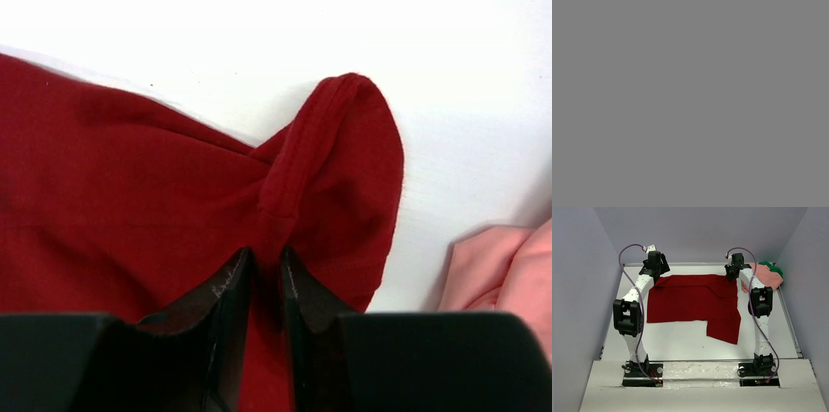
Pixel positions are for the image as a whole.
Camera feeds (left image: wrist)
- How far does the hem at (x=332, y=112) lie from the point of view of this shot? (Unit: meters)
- 0.139 meters
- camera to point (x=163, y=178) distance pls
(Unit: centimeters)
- 15.9 centimeters
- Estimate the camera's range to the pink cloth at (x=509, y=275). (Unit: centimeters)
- 16.6 centimeters
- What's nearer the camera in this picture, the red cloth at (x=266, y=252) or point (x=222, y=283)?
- Point (x=222, y=283)
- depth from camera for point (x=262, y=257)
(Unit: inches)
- 5.7 inches
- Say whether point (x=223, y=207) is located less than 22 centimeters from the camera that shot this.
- Yes
